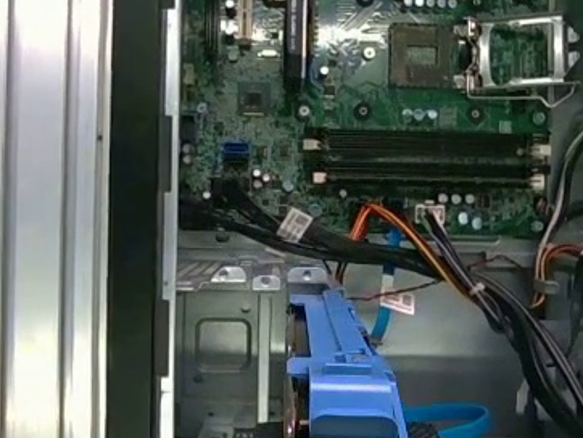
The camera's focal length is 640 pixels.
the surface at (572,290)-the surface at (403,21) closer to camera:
surface at (572,290)
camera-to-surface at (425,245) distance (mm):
369
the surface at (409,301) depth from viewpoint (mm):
380
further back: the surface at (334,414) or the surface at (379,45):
surface at (379,45)
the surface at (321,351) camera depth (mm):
165
